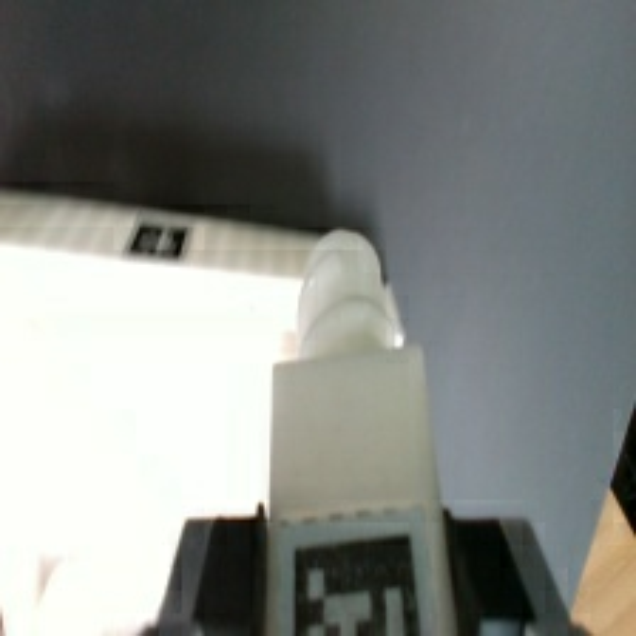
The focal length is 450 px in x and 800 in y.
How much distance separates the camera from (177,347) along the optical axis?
21.7 cm

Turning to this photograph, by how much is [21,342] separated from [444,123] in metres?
0.204

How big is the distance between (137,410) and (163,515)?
4.0 centimetres

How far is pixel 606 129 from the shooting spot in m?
0.207

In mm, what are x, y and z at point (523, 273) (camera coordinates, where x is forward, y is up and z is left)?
(223, 11, -100)

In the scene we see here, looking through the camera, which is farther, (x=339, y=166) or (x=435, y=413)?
(x=435, y=413)

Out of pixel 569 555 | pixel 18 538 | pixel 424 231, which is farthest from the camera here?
pixel 569 555

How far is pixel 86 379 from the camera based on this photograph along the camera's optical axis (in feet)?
0.720

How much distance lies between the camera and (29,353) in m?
0.212

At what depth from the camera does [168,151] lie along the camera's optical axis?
0.639 feet

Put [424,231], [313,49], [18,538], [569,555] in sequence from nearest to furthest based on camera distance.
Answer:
[313,49], [424,231], [18,538], [569,555]

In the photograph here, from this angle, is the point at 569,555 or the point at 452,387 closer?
the point at 452,387

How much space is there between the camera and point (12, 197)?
18.5 centimetres

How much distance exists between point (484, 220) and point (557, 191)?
3.5 cm

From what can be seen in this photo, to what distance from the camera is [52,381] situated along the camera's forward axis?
0.218 m

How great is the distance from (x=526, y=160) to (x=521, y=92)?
0.73 inches

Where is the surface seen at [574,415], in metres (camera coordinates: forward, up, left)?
(0.250, -0.032, -0.140)

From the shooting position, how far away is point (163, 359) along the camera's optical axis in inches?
8.60

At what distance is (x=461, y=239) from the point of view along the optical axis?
0.712 feet

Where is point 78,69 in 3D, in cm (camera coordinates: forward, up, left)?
(18.3, 5.6, 9.9)

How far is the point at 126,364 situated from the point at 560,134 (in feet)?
0.701

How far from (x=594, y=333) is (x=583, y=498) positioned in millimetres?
65
